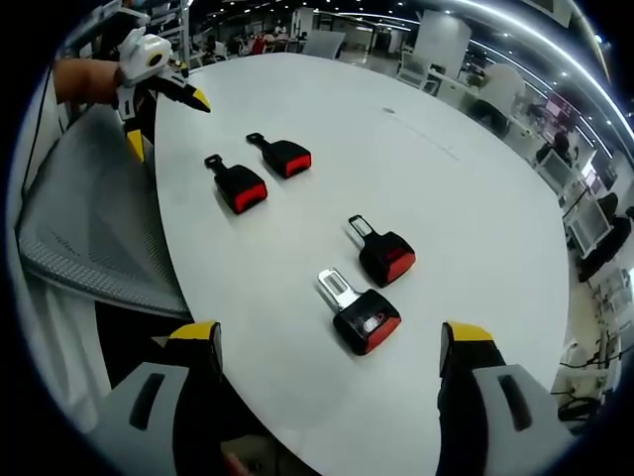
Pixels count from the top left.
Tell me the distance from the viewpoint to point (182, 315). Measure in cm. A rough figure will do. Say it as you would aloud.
Seventeen centimetres.
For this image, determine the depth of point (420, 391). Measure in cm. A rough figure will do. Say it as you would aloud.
Sixteen centimetres.
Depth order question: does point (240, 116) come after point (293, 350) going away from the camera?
Yes.
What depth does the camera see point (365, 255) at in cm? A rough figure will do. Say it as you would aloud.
Twenty-three centimetres.
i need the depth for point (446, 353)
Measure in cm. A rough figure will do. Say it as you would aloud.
Eight centimetres.
